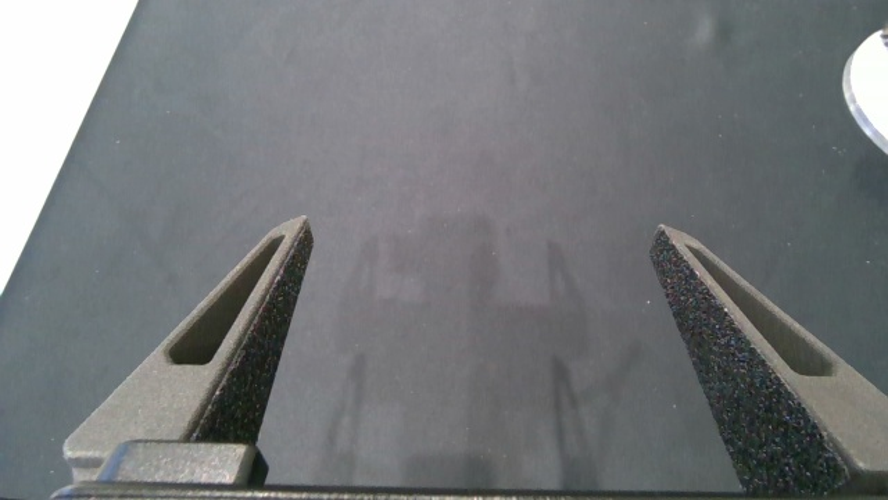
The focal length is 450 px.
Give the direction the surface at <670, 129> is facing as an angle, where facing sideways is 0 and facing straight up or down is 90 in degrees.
90 deg
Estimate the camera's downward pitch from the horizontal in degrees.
67 deg
